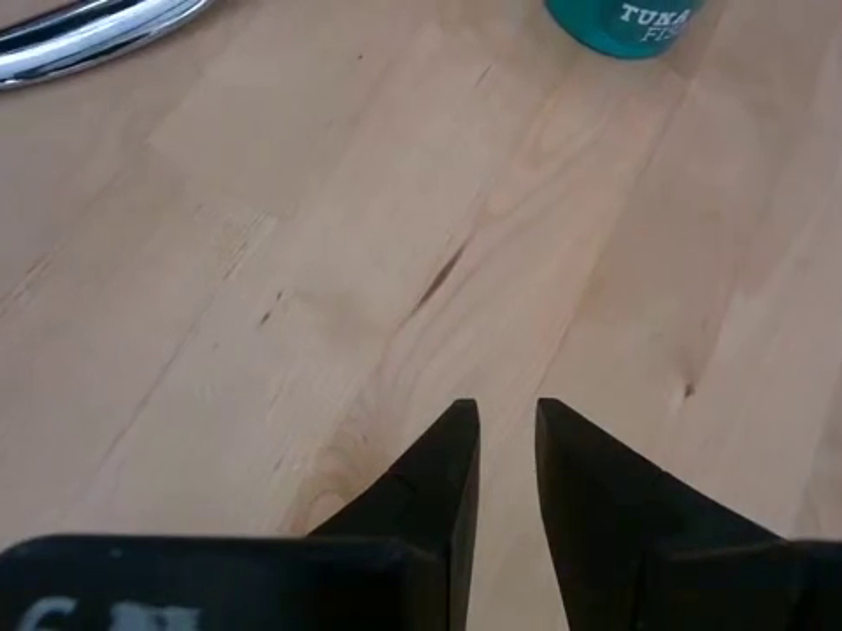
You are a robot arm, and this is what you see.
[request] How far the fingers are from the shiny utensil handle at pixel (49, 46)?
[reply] 17.0 cm
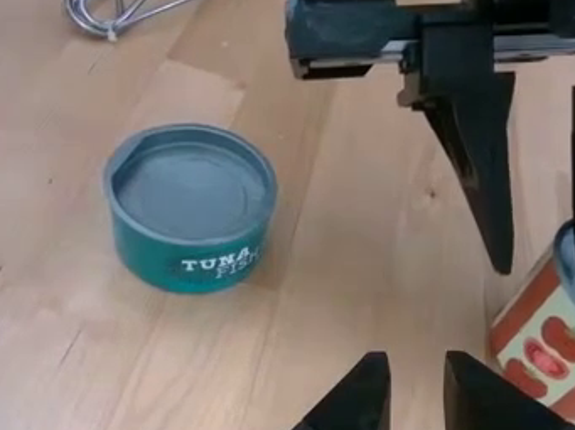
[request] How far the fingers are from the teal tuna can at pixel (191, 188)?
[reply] 14.5 cm
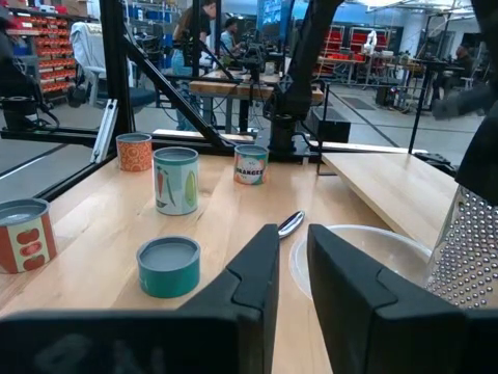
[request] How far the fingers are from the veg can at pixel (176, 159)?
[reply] 41.7 cm
